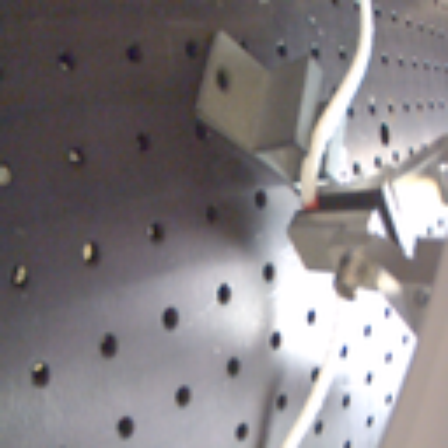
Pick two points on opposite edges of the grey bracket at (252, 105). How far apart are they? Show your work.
Actual size: about 4.2 cm
Edges: (202, 90), (313, 123)
Size in the image = sqrt((313 - 202)^2 + (123 - 90)^2) = 116 px
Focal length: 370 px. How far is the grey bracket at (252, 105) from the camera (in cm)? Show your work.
Depth = focal length * actual size / size in the image = 370 * 4.2 / 116 = 13.4 cm
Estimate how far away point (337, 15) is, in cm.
18.6
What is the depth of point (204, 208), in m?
0.139
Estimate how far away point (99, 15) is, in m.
0.113
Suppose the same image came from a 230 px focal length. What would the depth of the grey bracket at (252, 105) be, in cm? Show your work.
Depth = focal length * actual size / size in the image = 230 * 4.2 / 116 = 8.3 cm
